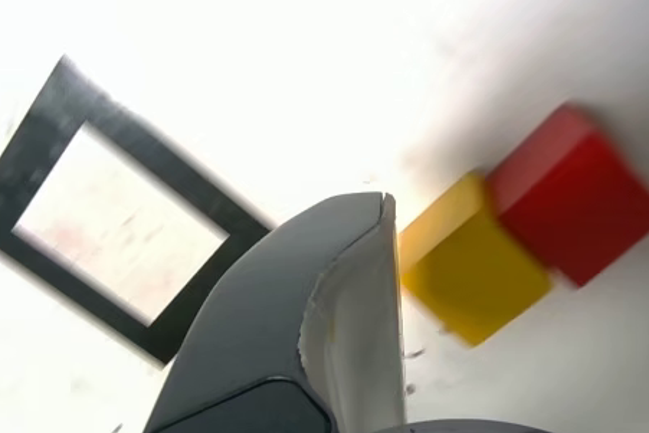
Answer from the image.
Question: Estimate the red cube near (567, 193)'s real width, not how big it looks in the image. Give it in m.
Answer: About 0.039 m

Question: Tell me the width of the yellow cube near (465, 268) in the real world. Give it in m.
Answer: About 0.038 m

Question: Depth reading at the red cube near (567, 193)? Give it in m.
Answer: About 0.176 m

